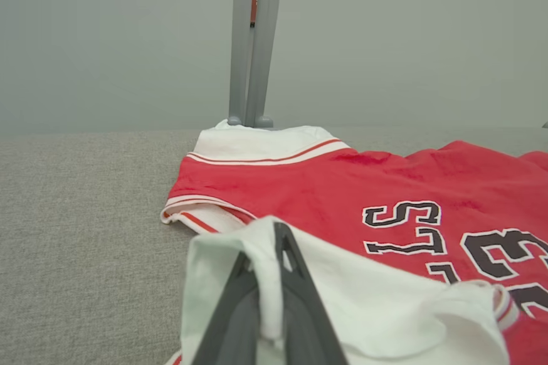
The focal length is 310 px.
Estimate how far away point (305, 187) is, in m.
0.252
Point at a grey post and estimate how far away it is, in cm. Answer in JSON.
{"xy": [249, 63], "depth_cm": 58.0}
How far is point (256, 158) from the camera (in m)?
0.276
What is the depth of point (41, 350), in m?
0.145
